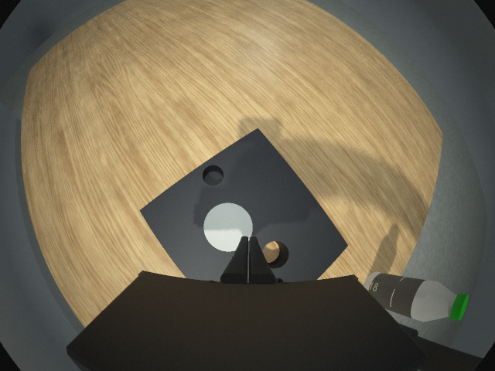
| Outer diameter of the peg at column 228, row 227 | 48 mm |
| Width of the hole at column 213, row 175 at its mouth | 22 mm |
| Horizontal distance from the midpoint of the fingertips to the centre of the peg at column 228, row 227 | 22 mm |
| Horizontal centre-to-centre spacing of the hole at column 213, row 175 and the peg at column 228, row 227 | 56 mm |
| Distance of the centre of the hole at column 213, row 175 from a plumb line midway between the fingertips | 76 mm |
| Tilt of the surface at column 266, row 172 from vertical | 90 deg |
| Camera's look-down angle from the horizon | 75 deg |
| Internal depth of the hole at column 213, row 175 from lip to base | 22 mm |
